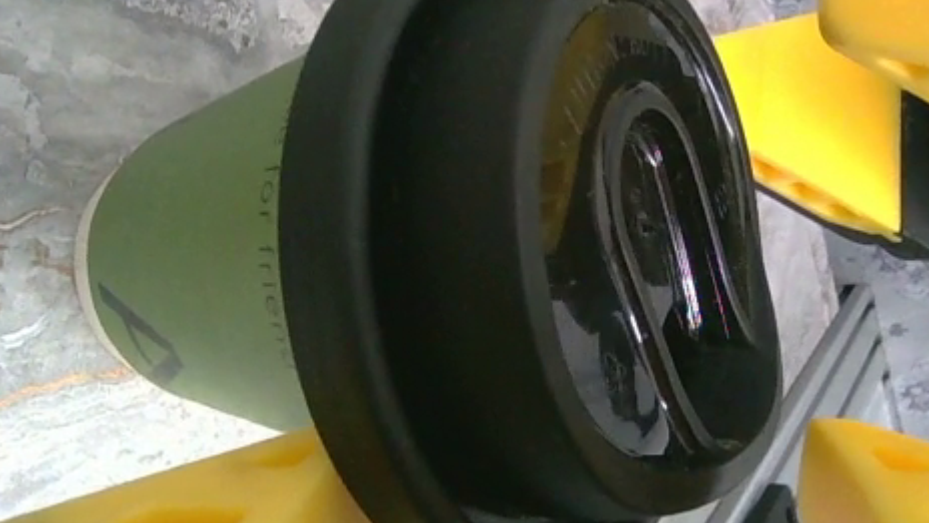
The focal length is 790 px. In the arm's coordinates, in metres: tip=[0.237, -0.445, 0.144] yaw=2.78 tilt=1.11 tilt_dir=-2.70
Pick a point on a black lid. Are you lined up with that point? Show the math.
Black lid: pixel (523, 281)
Spot straight below the gripper: (105, 421)
Offset right in the picture: about -0.021 m, after correcting for the viewing angle (in raw pixels, the point is right of the landing spot)
Offset up in the picture: about 0.019 m
Picture right, in the arm's axes = (cos(yaw), sin(yaw)) = (cos(2.78), sin(2.78)) = (-0.935, 0.354)
Picture up, in the arm's axes = (-sin(yaw), cos(yaw)) = (-0.354, -0.935)
Move = offset right * picture right + offset up * picture up = -0.021 * (-0.935, 0.354) + 0.019 * (-0.354, -0.935) = (0.013, -0.025) m
New position = tip + move = (0.237, -0.445) + (0.013, -0.025) = (0.250, -0.470) m
Distance to move = sqrt(0.013^2 + (-0.025)^2) = 0.028 m
Lined up (within 0.02 m)? 0.028 >= 0.02, so no
